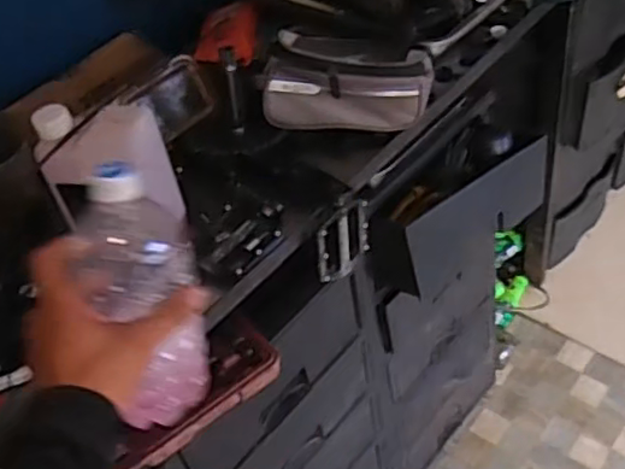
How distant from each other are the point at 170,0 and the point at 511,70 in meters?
0.661

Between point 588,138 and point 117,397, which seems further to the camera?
point 588,138

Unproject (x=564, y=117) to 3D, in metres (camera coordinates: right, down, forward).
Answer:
(0.489, -0.227, 1.420)

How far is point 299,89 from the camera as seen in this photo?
0.925 metres

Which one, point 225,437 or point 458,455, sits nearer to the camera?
point 225,437

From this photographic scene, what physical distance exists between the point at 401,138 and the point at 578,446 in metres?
0.887

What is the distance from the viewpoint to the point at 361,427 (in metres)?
1.213

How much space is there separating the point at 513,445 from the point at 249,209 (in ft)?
3.071

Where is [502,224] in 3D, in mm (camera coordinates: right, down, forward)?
(295, -15, 1138)

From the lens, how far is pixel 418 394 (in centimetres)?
134.9

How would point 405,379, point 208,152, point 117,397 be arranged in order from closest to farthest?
point 117,397
point 208,152
point 405,379

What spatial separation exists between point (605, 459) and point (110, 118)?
3.861 feet

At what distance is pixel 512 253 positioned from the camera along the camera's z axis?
5.780 feet

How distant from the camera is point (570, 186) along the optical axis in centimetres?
159.8

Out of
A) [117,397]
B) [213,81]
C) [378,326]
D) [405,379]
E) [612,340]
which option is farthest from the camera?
[612,340]

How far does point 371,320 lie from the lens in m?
1.096

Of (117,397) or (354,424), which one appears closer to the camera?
(117,397)

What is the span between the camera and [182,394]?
1.929 ft

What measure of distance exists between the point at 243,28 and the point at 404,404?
2.287 ft

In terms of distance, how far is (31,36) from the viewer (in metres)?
0.926

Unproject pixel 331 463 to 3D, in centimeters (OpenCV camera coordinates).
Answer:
(3.1, 36.1, 117.6)

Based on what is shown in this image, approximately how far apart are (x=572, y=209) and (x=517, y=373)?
39.6 cm

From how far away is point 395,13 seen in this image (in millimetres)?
930
